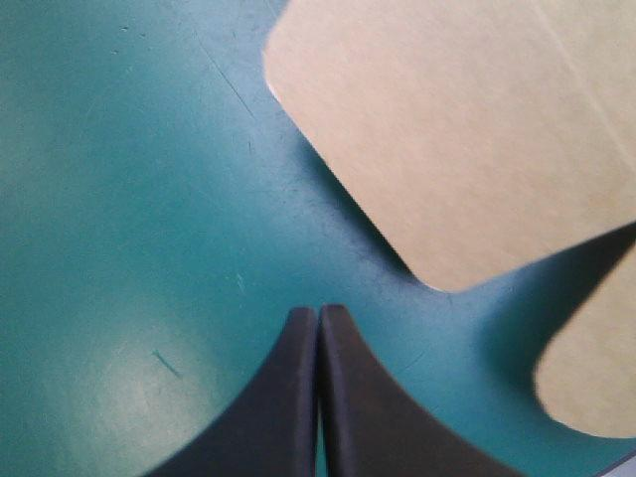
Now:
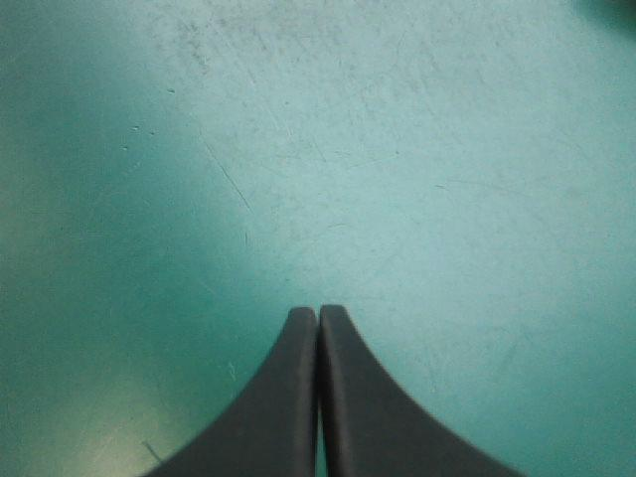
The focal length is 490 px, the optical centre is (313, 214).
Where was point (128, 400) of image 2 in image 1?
[136, 313]
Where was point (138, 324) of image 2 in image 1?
[141, 237]
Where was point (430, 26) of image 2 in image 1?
out of view
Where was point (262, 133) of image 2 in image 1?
[263, 32]
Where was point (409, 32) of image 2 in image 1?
out of view
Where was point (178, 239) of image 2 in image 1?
[177, 150]
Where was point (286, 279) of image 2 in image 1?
[293, 190]
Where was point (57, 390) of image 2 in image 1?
[63, 303]
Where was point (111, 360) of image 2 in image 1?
[116, 273]
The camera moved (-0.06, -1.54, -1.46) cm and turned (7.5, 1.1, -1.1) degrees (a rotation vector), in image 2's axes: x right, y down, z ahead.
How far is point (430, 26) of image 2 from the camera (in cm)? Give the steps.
Same point in image 1: out of view, so can't triangulate
Depth by eye ≈ 30.2 cm
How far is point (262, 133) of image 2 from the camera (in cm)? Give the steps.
Same point in image 1: (263, 32)
Lens distortion: small
Without the rotation = (263, 32) rotated by (-7.5, -1.1, 1.1) degrees = (258, 101)
Disparity in y = 101 − 133 = -32 px
Pixels from centre = 101 − 214 = -113 px
Depth = (focal length × move down − pixels from centre × move ahead) / disparity = (490 × (-1.54) − (-113) × (-1.46)) / (-32) = (-754.6 − 164.98) / (-32) = -919.58 / (-32) = 28.7 cm
